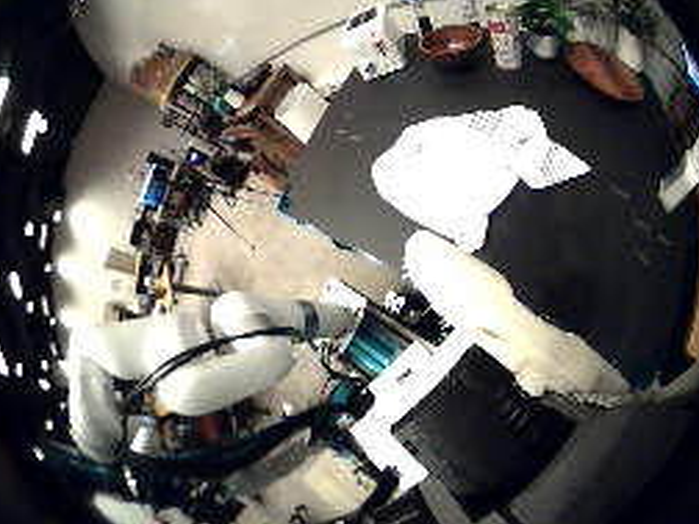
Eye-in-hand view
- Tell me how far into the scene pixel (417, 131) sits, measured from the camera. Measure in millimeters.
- Roughly 422 mm.
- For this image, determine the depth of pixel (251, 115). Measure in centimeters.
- Roughly 107 cm.
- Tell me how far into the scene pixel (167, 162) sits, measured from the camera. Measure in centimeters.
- Roughly 343 cm.
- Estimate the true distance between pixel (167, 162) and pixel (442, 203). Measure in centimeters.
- Roughly 566 cm.
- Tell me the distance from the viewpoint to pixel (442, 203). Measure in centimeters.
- Roughly 38 cm.
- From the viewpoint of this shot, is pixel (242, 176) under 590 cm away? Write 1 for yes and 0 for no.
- 1
